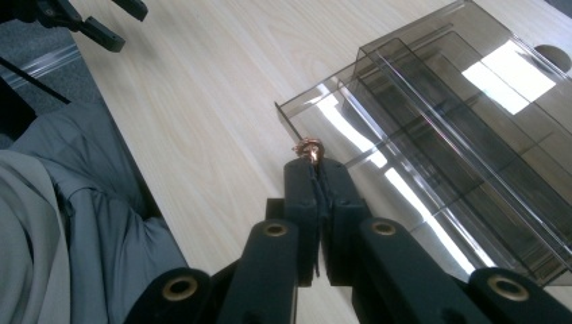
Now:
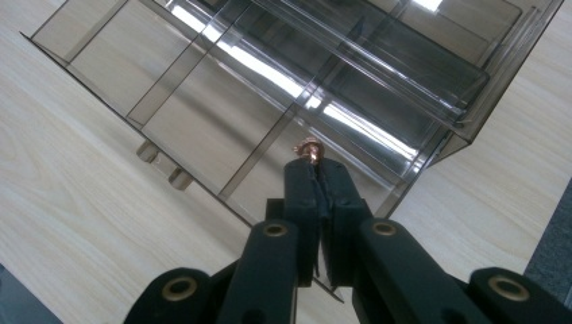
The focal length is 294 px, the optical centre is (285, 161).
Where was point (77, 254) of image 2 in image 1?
[226, 249]
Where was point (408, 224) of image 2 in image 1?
hidden
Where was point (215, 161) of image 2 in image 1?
hidden
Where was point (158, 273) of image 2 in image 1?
hidden
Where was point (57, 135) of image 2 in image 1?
[233, 156]
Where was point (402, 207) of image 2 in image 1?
hidden
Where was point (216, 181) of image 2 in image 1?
hidden
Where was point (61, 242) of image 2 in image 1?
[217, 236]
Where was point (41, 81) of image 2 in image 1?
[231, 113]
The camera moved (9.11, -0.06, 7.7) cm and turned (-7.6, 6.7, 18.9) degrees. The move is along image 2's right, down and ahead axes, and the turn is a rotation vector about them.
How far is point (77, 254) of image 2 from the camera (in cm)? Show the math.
In image 1: (226, 249)
Lens distortion: small
Corrected for the turn = (226, 249) rotated by (7.6, -6.7, -18.9) degrees = (218, 230)
Parallax in x = 218 − 77 = 141 px
Pixels from centre = 218 − 285 = -67 px
Depth = (focal length × move right − pixels from centre × move ahead) ÷ parallax = (294 × 9.11 − (-67) × 7.7) ÷ 141 = (2678.34 − (-515.9)) ÷ 141 = 3194.24 ÷ 141 = 22.7 cm
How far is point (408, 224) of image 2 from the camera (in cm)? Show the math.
In image 1: hidden, so can't triangulate
Estimated depth ≈ 22.3 cm
